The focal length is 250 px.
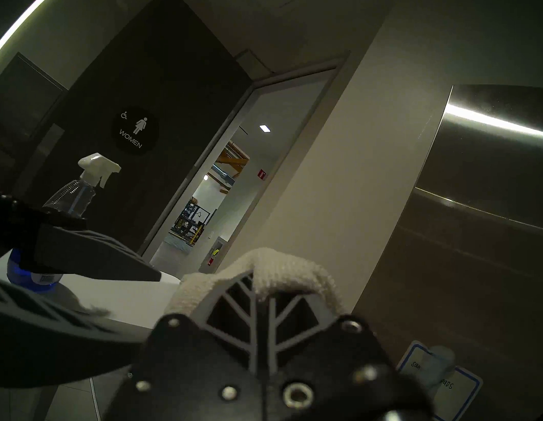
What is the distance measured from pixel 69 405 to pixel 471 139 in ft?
6.411

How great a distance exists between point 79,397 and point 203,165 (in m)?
1.711

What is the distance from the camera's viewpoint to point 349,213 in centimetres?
46.8

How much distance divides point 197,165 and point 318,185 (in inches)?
56.43

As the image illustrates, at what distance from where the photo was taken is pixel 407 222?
1.079 feet

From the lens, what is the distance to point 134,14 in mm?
1376

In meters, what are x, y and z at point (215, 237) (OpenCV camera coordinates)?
(-0.931, 0.444, 4.119)

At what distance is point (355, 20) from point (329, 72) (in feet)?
1.062

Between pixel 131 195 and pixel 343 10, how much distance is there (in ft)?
5.344

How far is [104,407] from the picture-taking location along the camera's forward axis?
1.194 m

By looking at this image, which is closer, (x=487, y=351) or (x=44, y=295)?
(x=487, y=351)

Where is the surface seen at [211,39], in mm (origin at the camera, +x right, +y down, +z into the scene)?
(-420, -1211, 1621)

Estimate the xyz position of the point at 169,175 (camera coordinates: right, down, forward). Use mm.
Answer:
(-708, -245, 1676)

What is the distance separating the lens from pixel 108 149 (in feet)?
4.554

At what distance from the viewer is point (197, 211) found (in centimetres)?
436.6

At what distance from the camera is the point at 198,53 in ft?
5.221

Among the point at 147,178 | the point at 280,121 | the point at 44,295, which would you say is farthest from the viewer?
the point at 280,121

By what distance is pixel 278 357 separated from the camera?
2.54 inches

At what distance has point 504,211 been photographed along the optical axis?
0.833 ft

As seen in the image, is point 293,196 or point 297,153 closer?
point 293,196

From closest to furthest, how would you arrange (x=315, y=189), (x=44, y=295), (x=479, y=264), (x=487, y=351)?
(x=487, y=351) < (x=479, y=264) < (x=44, y=295) < (x=315, y=189)

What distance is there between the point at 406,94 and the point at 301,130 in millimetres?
748
